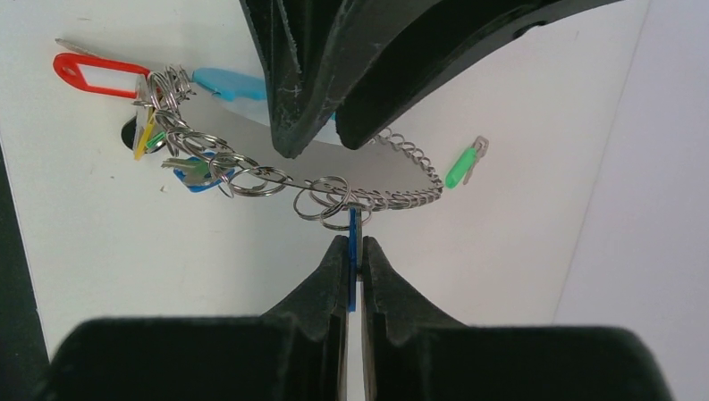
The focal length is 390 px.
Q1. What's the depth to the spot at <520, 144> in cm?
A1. 44.5 cm

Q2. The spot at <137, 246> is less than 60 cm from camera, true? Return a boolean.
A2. True

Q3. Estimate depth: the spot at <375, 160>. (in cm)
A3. 20.8 cm

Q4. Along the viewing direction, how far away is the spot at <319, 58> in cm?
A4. 9.7 cm

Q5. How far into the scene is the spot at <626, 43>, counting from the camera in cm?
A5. 51.7 cm

